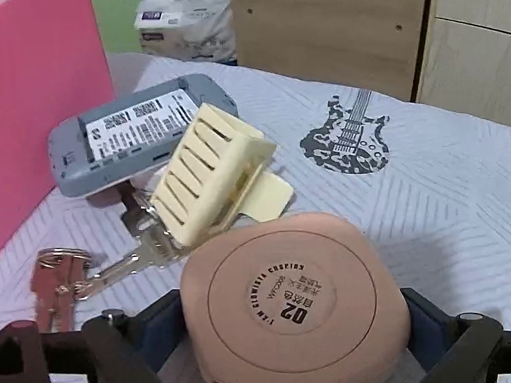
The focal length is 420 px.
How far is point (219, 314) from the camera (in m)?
0.118
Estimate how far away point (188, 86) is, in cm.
22.6
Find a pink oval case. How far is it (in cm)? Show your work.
Location: (297, 316)
Opposite edges: (192, 342), (398, 289)
Size in the image = √((398 − 192)² + (342 − 289)²) = 213 px
True size ≈ 6.3 cm
Depth = focal length × true size ÷ size in the image = 420 × 6.3 ÷ 213 = 12.4 cm
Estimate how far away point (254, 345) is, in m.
0.111
